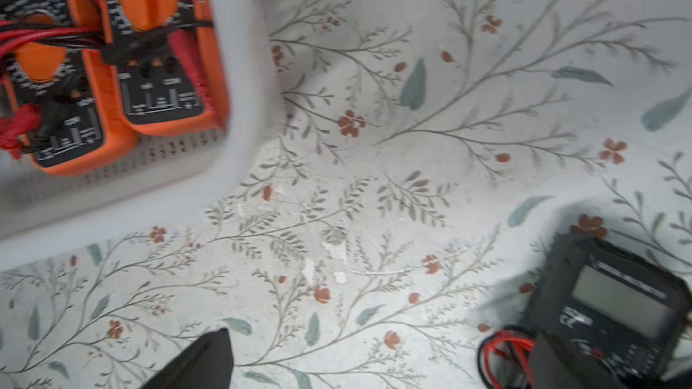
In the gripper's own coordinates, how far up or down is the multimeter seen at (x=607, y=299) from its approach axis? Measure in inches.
2.0 in down
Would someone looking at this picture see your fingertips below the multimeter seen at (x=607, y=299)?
yes
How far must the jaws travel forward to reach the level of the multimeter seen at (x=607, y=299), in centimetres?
6.5 cm
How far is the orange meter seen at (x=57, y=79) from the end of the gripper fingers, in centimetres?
29.4 cm
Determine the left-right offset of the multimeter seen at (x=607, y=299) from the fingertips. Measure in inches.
4.7 in to the right
